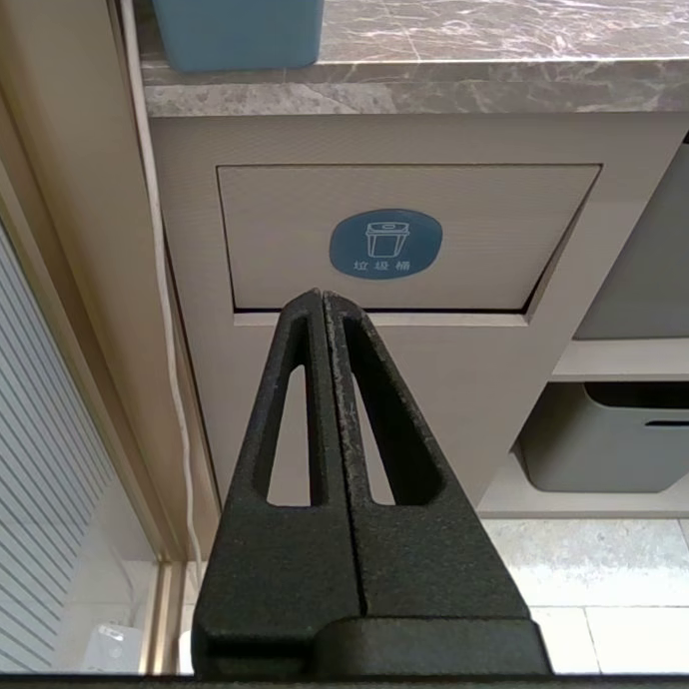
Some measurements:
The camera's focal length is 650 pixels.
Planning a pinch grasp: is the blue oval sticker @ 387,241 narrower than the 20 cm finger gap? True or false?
True
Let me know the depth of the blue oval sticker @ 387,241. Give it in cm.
Roughly 58.2 cm.
